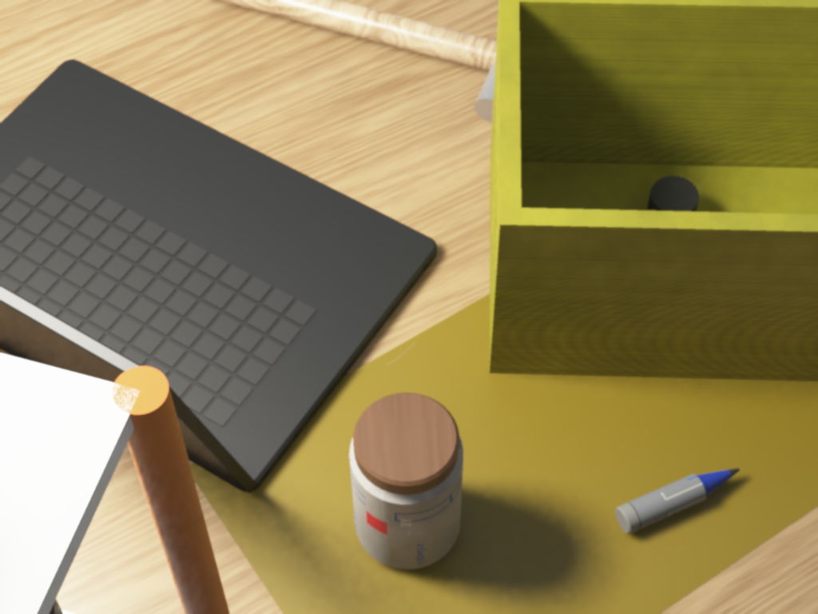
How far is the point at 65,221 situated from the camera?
1.104m

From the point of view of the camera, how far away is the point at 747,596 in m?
0.950

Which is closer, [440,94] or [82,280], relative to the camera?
[82,280]

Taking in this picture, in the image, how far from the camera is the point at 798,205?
1120 mm

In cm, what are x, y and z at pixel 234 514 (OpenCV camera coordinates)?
(-11.4, 13.5, 98.4)

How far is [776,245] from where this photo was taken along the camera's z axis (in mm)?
911

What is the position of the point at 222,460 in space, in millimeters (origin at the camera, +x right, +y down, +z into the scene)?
(-113, 93, 916)

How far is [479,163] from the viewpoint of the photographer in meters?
1.149

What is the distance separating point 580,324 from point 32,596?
59.2 cm

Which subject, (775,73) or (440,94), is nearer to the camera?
(775,73)

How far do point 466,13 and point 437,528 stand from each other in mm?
495

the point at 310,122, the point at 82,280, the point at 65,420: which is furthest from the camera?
the point at 310,122

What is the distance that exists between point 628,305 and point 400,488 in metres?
0.206

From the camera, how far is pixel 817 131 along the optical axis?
110.5 cm

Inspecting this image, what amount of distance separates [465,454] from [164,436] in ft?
1.729

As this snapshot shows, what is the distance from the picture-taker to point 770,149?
1.123m

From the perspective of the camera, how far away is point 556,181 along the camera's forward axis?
3.721 ft

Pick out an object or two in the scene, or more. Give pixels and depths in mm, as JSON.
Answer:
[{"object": "hammer", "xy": [392, 35], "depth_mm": 1198}, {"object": "marker", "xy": [669, 500], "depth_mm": 968}]
